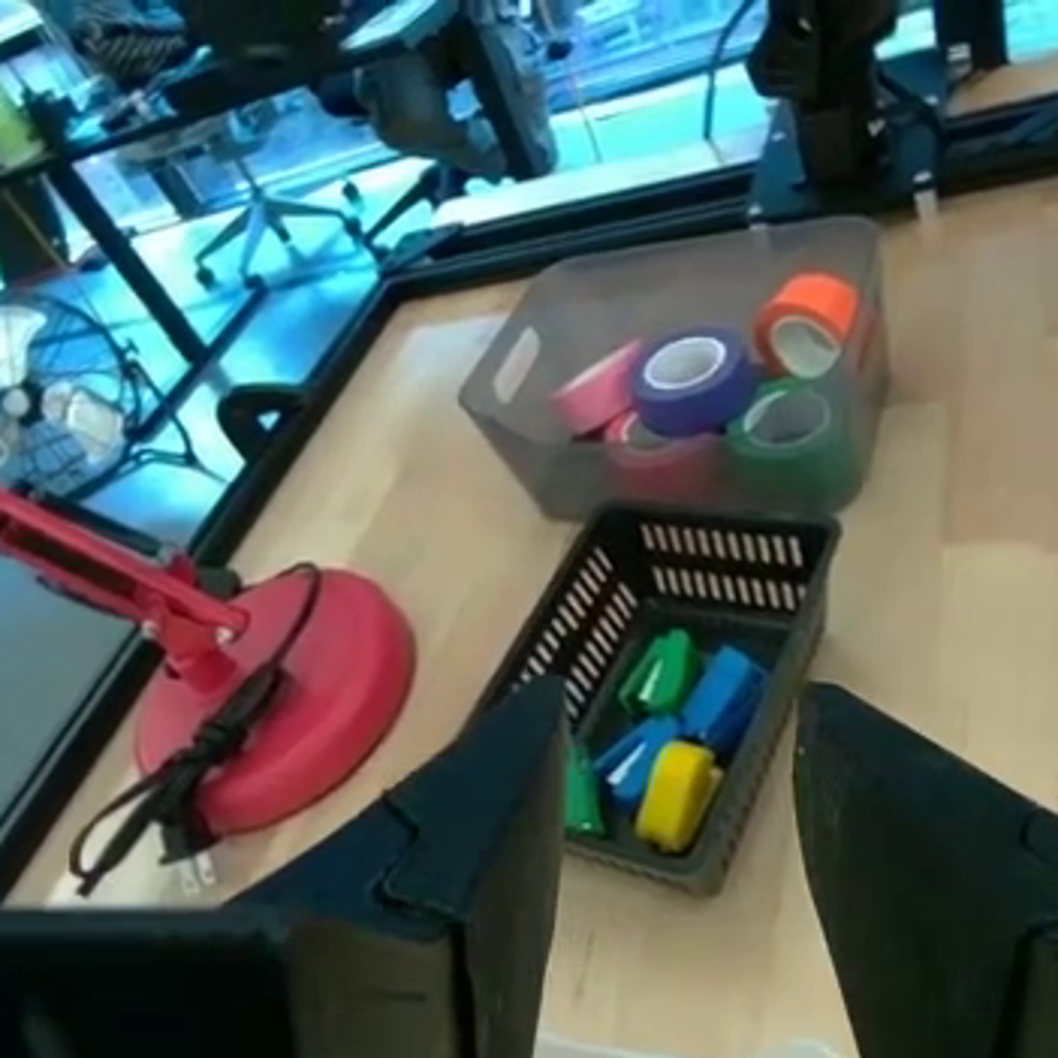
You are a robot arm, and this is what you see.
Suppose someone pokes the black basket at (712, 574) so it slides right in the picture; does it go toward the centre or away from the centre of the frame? Away from the centre.
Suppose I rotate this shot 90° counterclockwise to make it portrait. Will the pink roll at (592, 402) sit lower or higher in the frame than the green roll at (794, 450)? Lower.
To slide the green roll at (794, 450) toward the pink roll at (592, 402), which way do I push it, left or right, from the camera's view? Left.
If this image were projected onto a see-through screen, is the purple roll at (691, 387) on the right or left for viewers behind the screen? Left.
